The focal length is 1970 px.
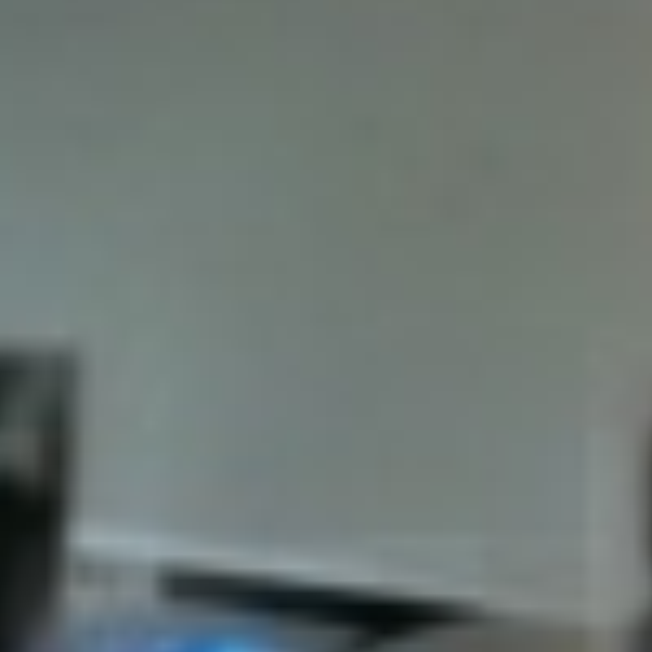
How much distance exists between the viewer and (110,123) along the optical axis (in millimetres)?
197

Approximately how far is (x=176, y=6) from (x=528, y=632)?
19.2 centimetres

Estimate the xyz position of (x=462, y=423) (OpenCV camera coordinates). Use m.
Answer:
(0.015, 0.010, 0.213)

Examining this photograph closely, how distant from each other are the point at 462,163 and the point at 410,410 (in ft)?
0.101

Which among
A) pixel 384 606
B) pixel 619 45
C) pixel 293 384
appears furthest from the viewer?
pixel 384 606

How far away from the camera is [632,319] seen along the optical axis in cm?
20.4

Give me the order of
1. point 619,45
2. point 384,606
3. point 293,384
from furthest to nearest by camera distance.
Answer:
point 384,606
point 293,384
point 619,45

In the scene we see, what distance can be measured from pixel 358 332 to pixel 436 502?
2.3 cm

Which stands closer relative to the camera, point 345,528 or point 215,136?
point 215,136

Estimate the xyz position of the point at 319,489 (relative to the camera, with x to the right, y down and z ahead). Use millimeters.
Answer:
(-1, 18, 219)

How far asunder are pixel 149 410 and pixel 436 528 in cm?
3.5

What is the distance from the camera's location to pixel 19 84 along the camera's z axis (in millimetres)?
195

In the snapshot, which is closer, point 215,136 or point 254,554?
point 215,136

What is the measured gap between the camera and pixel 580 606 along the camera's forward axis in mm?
225

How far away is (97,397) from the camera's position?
0.705 feet

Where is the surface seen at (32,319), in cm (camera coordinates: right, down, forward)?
(-3.1, -0.1, 21.0)

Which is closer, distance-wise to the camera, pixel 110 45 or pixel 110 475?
pixel 110 45

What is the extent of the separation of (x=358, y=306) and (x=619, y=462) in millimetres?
34

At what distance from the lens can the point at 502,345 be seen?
20.7 cm

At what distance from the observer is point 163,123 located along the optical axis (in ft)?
0.644

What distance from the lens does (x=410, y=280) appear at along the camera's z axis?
0.668 feet

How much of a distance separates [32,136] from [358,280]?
0.037 metres

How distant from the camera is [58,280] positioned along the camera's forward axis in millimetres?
207
